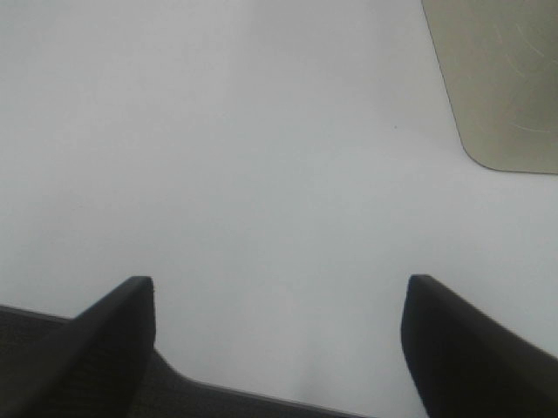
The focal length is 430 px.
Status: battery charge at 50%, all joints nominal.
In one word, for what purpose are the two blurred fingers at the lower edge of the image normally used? Grasping.
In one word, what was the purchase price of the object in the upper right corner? Indeterminable.
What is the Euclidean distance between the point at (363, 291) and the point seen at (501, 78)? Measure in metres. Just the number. 0.219
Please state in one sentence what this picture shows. The picture shows a largely empty, pale grey surface with part of a beige object with a rounded corner at the upper right, a dark area along the bottom, and two blurred, dark gripper fingers in the foreground.
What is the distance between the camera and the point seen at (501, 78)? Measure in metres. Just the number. 0.380
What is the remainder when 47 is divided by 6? The remainder is 5.
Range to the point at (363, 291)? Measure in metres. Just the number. 0.354
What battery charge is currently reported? The reported battery charge is 50%.
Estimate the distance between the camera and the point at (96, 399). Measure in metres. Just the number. 0.084
